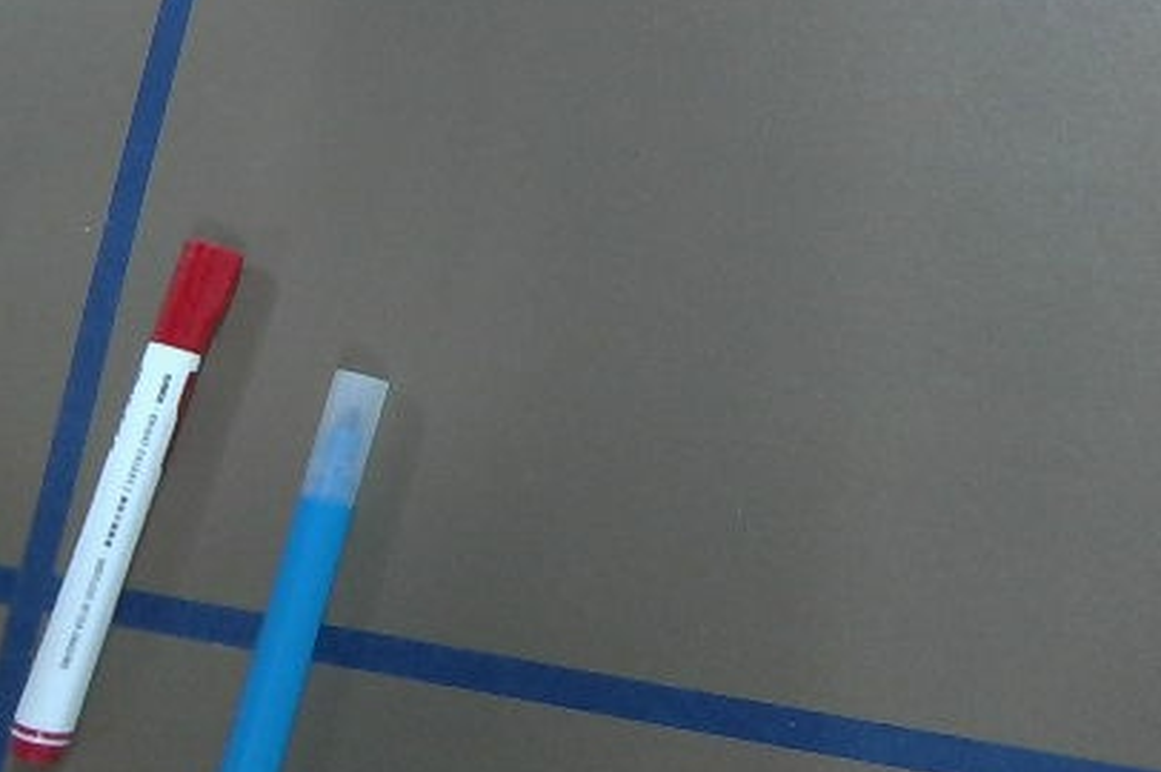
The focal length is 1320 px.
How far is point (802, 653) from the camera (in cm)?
34.6
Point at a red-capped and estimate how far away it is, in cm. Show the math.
Location: (207, 275)
Edges: (180, 347), (218, 245)
Size in the image = sqrt((218 - 180)**2 + (347 - 245)**2) = 109 px
Physical size ~ 3.1 cm
Depth = focal length * physical size / size in the image = 1320 * 3.1 / 109 = 37.5 cm
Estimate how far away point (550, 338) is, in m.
0.374
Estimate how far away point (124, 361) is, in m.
0.385
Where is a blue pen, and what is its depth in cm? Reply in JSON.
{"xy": [341, 453], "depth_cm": 36.1}
